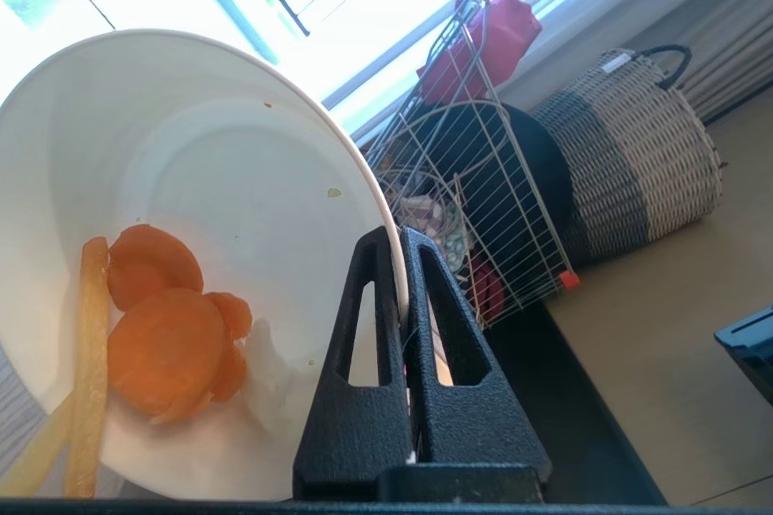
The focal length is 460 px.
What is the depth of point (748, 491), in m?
0.584
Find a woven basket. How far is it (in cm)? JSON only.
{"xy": [628, 157], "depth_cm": 83.1}
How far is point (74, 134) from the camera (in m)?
0.141
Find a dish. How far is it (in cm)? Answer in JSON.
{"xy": [185, 143], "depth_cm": 16.0}
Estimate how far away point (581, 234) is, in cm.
87.6
